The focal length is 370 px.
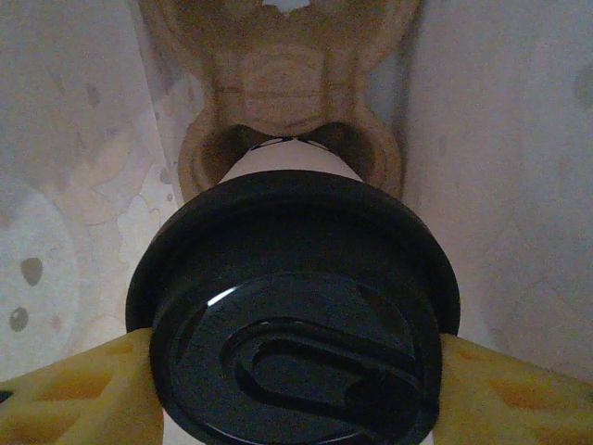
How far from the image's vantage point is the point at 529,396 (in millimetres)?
70

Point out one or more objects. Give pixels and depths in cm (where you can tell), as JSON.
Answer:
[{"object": "takeout coffee", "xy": [295, 306], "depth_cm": 7.5}, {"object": "bag", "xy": [519, 139]}]

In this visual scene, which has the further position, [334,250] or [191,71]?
[191,71]

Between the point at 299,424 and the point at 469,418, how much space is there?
39 millimetres

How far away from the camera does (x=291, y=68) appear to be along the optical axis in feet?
0.610

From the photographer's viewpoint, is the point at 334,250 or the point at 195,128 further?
the point at 195,128

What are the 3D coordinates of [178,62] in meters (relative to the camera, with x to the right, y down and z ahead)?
(-0.061, -0.084, 0.189)

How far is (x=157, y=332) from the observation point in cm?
7.7

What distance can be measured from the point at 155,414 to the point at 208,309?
1.27 inches

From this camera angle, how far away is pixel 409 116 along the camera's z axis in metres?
0.195

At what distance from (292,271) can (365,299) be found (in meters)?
0.017

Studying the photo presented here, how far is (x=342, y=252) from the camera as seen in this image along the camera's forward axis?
0.073m

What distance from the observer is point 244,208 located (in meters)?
0.080

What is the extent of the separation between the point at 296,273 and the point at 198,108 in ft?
0.518

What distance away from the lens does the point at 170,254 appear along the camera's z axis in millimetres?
85

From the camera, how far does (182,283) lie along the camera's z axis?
0.076 metres

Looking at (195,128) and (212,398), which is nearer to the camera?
(212,398)

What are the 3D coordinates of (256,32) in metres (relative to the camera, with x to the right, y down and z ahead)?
(-0.019, -0.094, 0.180)
